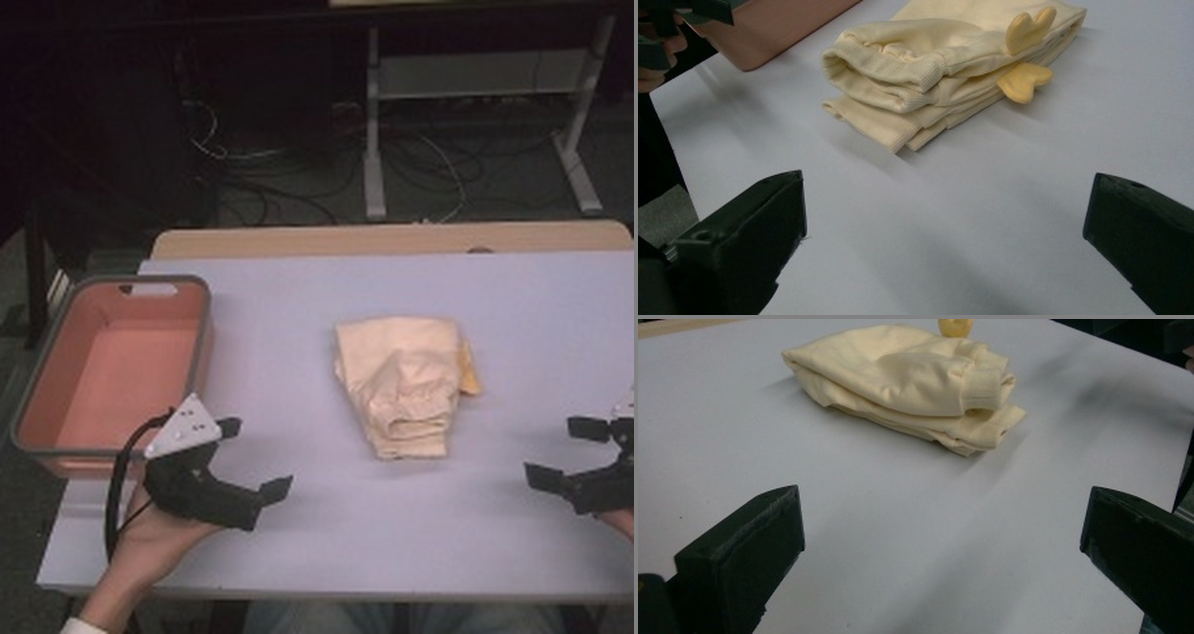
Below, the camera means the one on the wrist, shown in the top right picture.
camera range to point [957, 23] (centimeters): 26.2
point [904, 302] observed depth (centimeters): 16.0
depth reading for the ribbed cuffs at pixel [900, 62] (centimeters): 21.2
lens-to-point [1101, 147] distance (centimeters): 18.4
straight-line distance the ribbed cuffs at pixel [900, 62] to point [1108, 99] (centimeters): 15.3
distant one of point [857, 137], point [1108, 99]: point [857, 137]
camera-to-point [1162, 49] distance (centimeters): 21.9
